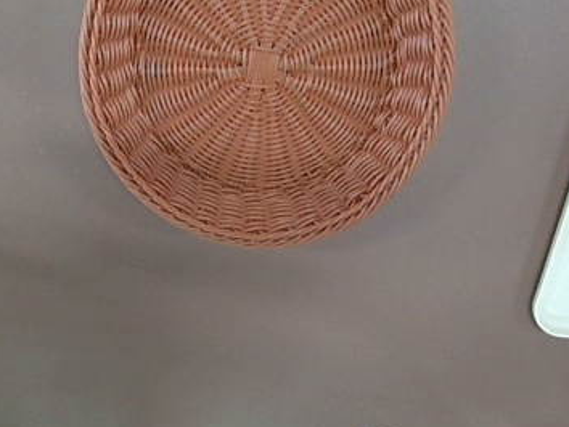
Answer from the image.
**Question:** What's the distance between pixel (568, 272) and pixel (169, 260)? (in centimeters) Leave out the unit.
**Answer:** 38.2

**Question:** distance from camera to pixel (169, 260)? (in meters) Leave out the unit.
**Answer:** 0.593

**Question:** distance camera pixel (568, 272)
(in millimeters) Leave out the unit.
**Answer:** 621

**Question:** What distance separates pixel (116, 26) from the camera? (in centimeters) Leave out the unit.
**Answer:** 49.3

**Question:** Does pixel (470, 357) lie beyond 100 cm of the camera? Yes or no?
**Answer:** no

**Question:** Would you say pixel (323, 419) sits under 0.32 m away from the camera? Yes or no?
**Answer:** no

